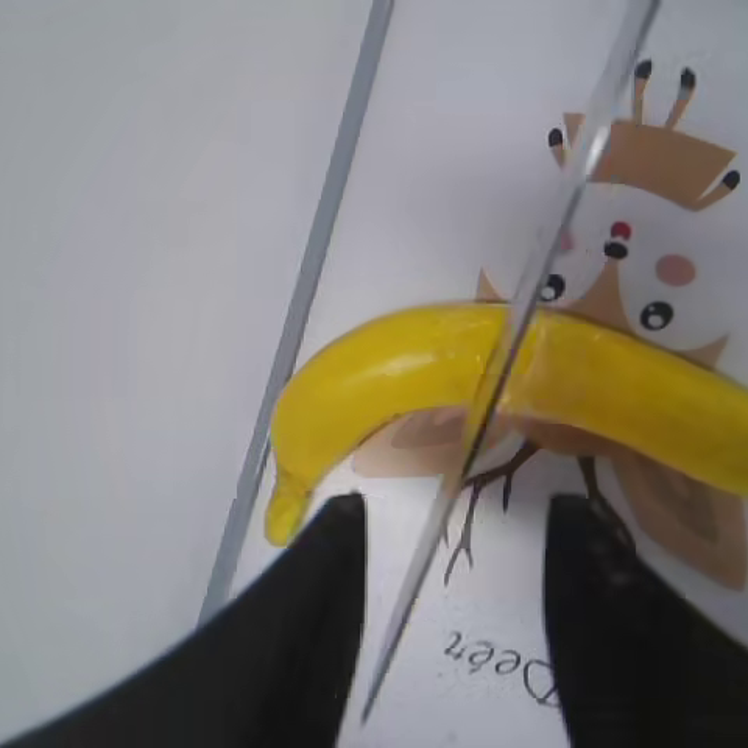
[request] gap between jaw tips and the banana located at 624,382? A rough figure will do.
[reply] Roughly 13 centimetres.
